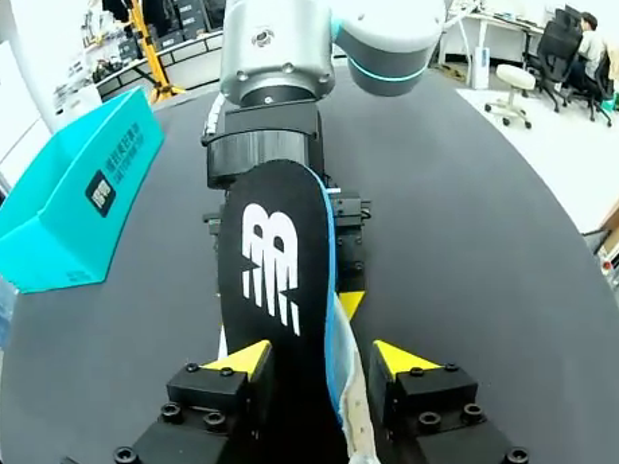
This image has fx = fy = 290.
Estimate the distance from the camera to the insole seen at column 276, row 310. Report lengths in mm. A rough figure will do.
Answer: 122
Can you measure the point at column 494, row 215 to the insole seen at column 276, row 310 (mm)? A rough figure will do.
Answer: 304
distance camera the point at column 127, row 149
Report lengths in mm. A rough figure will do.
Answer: 409
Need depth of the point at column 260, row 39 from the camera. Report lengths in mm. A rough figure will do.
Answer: 172
